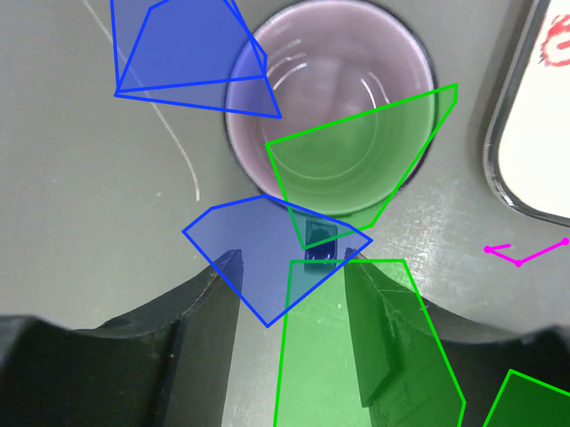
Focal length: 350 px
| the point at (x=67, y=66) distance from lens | 22.0 centimetres |
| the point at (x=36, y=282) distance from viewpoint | 25.2 centimetres |
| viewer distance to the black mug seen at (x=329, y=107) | 21.7 centimetres |
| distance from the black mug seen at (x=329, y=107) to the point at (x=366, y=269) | 13.3 centimetres |
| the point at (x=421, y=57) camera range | 13.3 centimetres |
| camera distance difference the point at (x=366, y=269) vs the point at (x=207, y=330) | 2.2 centimetres |
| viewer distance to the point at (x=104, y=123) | 22.6 centimetres |
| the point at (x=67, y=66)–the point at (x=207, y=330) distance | 21.5 centimetres |
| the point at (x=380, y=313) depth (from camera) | 8.3 centimetres |
